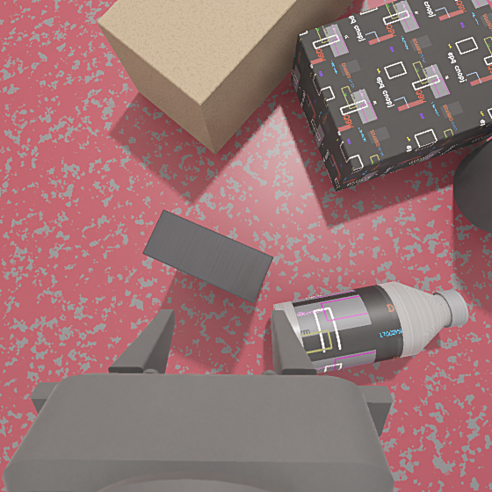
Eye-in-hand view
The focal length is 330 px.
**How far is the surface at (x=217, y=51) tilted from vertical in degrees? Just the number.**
90

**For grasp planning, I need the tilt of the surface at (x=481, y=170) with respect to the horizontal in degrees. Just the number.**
89

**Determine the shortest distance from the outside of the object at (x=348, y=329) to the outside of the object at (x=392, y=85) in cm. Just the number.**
9

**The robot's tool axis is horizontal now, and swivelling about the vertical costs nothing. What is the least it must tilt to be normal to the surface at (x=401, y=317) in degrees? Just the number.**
80

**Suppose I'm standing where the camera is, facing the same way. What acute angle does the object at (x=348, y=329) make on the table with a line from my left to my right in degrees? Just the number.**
11

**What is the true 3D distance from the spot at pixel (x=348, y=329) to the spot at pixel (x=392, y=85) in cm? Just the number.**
20

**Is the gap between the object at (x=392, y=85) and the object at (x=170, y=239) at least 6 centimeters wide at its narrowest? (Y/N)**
Y

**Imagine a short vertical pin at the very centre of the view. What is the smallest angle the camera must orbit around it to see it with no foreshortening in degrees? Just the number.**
83

